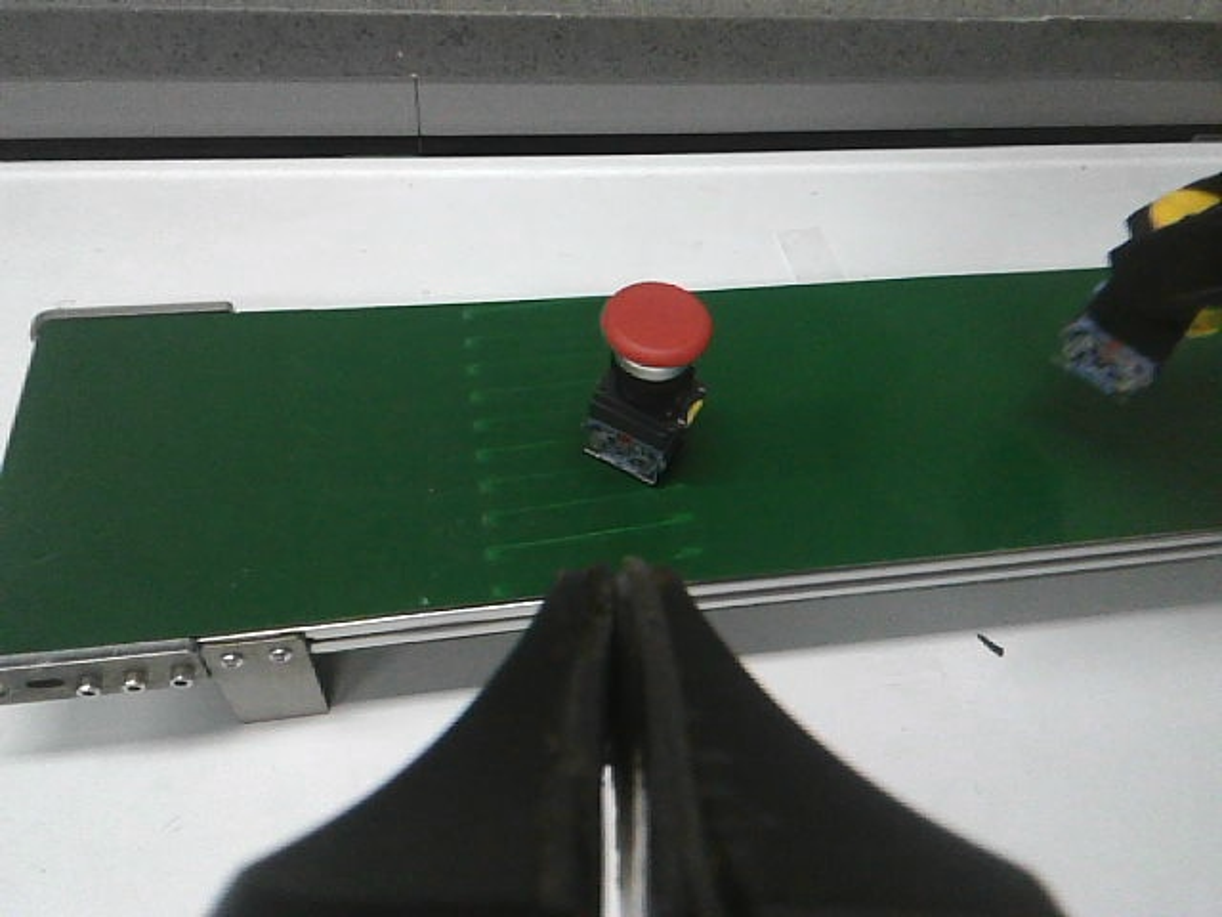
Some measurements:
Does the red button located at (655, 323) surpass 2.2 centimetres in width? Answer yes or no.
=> Yes
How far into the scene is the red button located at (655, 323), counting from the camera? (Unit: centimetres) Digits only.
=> 31.4
